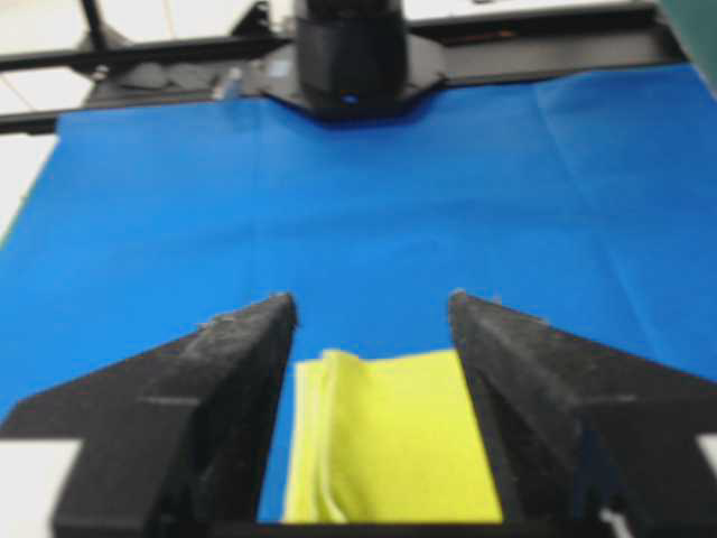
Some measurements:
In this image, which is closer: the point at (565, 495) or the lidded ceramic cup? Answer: not found
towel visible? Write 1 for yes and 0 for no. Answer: 1
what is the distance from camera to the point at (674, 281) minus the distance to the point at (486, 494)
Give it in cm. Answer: 14.1
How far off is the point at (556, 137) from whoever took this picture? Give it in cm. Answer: 74.0
